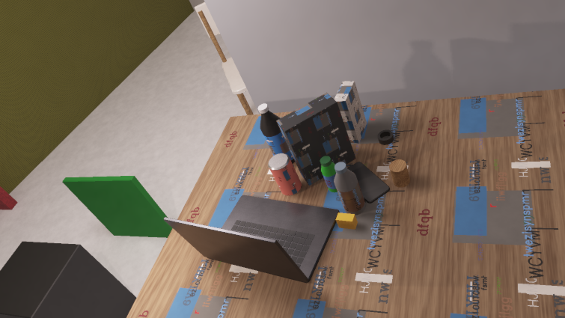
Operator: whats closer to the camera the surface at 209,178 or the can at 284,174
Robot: can at 284,174
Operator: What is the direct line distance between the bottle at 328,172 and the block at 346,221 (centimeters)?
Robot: 15
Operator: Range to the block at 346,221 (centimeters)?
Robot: 123
